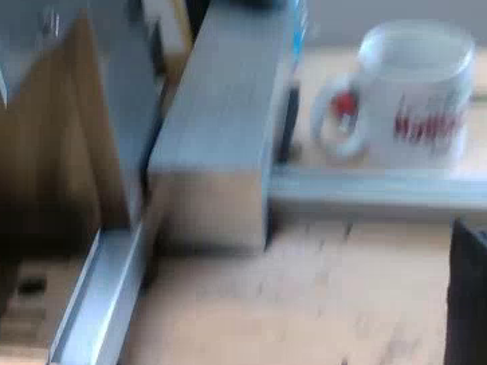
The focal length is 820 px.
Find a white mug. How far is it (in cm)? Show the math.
Location: (409, 85)
Edge pixels: (326, 83), (469, 102)
Size in pixels = √((469 − 326)² + (102 − 83)²) = 144 px
True size ≈ 10.6 cm
Depth = focal length × true size ÷ size in pixels = 820 × 10.6 ÷ 144 = 60.4 cm
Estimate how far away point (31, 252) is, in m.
0.532
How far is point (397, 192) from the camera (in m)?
0.589
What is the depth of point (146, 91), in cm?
58.8
